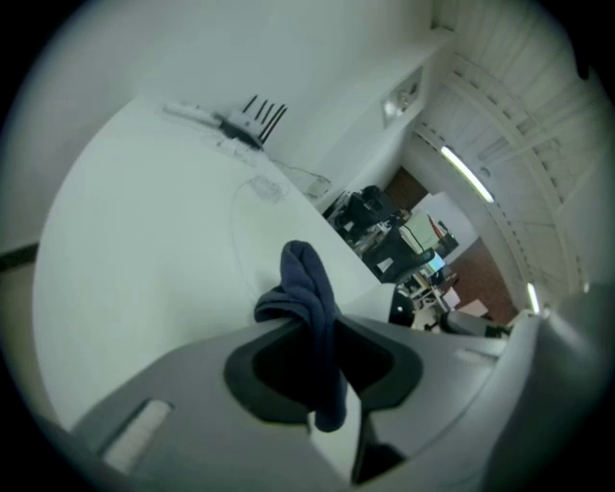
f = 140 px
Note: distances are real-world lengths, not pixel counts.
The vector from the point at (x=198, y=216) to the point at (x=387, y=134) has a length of six feet.
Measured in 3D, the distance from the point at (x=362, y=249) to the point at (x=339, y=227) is two feet.
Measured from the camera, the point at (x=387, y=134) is four feet away.
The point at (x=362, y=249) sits eight feet from the camera.
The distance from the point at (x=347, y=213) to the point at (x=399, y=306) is six feet.
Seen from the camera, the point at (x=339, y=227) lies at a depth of seven feet.
